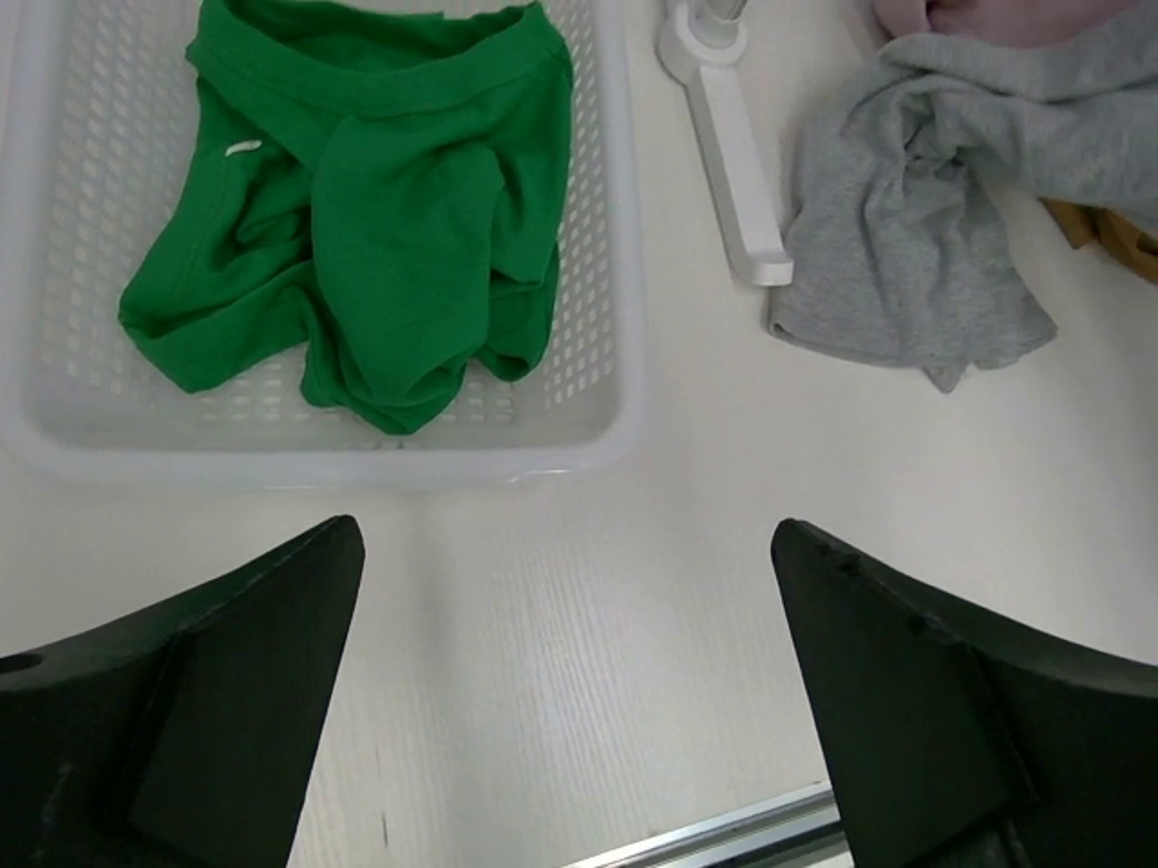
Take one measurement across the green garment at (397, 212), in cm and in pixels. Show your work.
True size ≈ 19.2 cm
Edge pixels: (185, 193), (558, 227)
Size in pixels = √((558 − 185)² + (227 − 193)²) = 375 px
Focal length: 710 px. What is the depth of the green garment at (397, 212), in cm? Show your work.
Depth = focal length × true size ÷ size in pixels = 710 × 19.2 ÷ 375 = 36.4 cm
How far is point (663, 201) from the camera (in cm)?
46.7
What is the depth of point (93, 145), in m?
0.319
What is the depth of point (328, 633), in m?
0.127
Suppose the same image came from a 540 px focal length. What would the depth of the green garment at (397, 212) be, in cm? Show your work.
Depth = focal length × true size ÷ size in pixels = 540 × 19.2 ÷ 375 = 27.6 cm
